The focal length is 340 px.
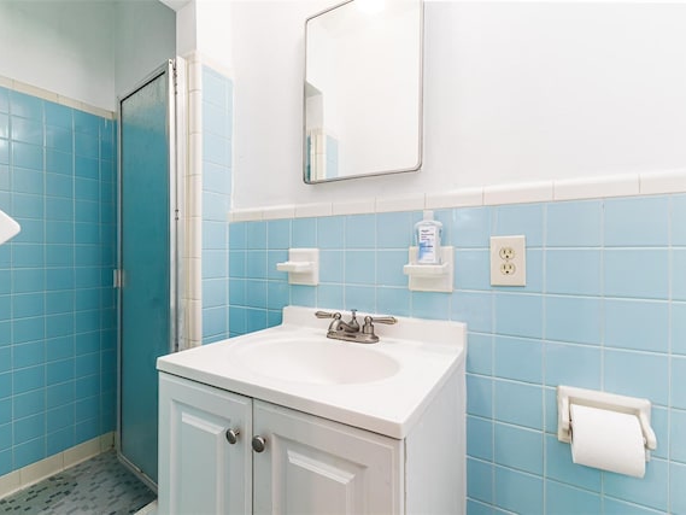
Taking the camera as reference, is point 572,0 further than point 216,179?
No

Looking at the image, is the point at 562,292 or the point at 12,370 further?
the point at 12,370

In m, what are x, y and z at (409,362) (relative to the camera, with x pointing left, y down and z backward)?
(-0.16, 0.25, -0.81)

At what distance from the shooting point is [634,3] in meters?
0.75

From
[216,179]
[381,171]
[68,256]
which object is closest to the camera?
[381,171]

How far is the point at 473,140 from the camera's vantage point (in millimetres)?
925

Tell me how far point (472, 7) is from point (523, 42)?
184 millimetres

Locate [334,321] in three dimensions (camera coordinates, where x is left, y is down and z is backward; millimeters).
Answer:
(26, 202, -1073)

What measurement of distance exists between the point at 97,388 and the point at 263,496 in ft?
5.29

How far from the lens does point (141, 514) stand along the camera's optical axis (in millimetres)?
1224

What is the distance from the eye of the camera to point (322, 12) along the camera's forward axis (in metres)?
1.15

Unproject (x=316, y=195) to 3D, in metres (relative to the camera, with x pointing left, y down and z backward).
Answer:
(0.09, -0.21, -1.18)

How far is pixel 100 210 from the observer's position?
1825 millimetres

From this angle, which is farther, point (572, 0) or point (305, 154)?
point (305, 154)

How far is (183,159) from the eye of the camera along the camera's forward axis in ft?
4.22

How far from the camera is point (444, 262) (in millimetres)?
942

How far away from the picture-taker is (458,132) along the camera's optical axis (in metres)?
0.94

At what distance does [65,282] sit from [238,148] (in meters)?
1.15

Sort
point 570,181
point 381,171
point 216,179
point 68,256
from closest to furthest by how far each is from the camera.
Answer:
point 570,181
point 381,171
point 216,179
point 68,256

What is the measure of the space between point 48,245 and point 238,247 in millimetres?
1024

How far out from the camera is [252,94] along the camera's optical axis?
134cm

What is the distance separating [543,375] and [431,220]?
481 mm

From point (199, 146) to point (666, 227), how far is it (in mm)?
1387
